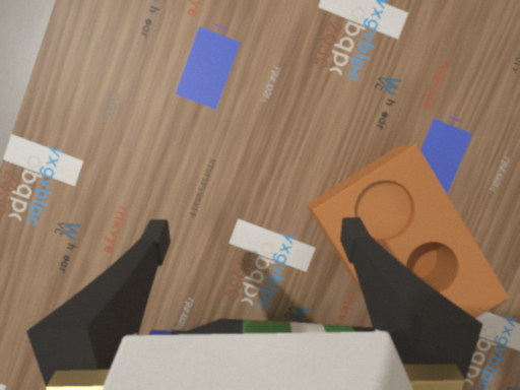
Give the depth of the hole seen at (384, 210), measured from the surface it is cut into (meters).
Around 0.006 meters.
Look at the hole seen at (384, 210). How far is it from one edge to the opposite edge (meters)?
Around 0.036 meters.
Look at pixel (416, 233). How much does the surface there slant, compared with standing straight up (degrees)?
Around 90°.
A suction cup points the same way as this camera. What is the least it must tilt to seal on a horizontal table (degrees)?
Around 4°.
